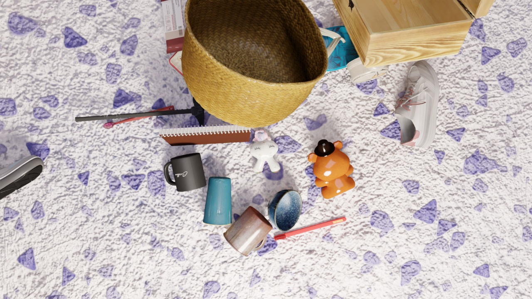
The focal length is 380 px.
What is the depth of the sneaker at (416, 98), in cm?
101.7
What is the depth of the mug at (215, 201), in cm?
101.7
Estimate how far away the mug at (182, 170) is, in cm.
100.5
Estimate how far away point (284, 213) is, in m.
0.998
